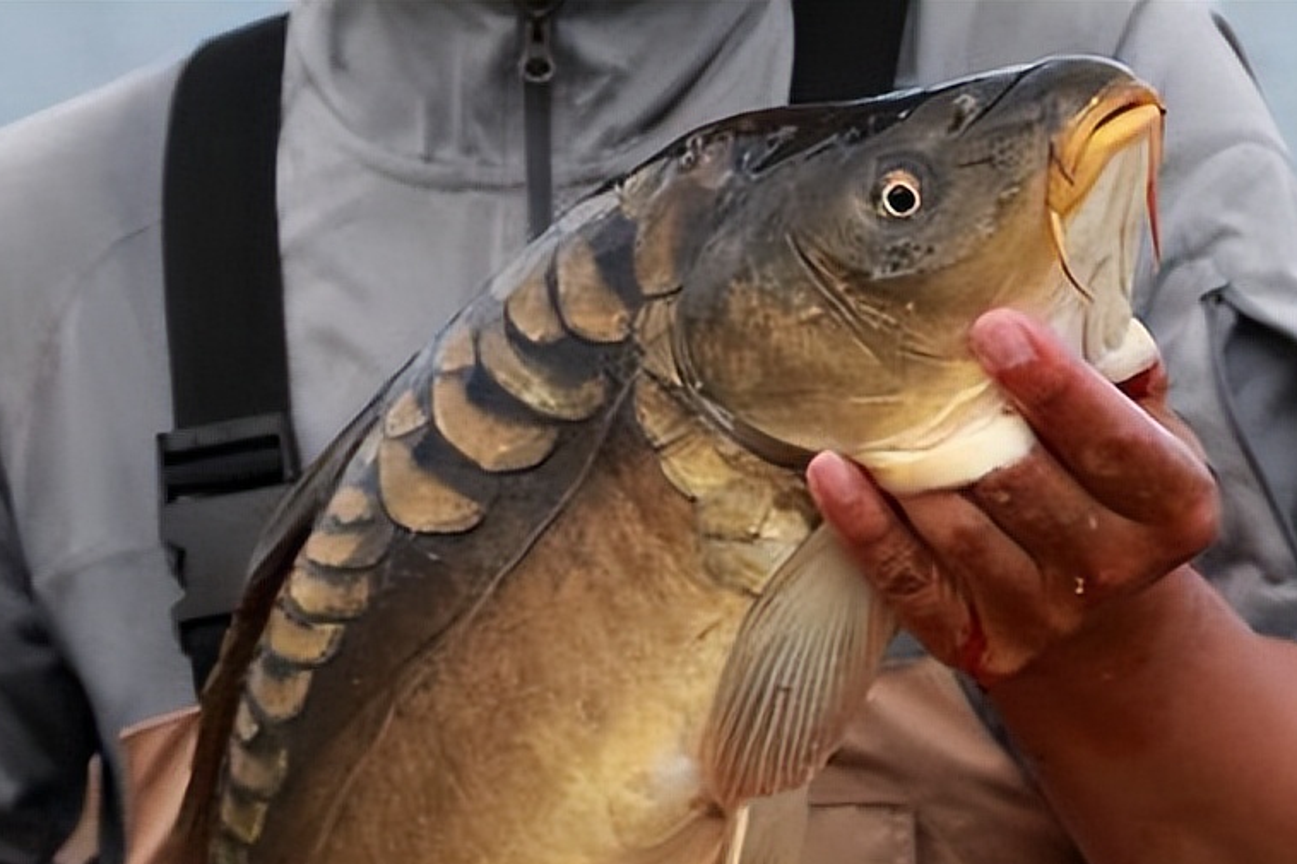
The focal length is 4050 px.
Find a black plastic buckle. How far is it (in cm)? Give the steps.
Pixel: (219, 514)
Edge pixels: (197, 668), (242, 416)
Apparent span = √((242 − 197)² + (668 − 416)²) = 256 px
Real span ≈ 9.3 cm
Depth = focal length × real span / apparent span = 4050 × 9.3 / 256 = 147.1 cm
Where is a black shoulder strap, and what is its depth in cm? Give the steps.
Pixel: (223, 324)
Edge pixels: (206, 680), (236, 29)
Apparent span = √((236 − 206)² + (680 − 29)²) = 652 px
Real span ≈ 24.0 cm
Depth = focal length × real span / apparent span = 4050 × 24.0 / 652 = 149.1 cm
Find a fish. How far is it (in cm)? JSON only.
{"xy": [610, 611], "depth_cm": 126.2}
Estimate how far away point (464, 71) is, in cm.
151.1
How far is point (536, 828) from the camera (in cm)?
129.7
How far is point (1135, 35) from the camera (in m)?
1.47
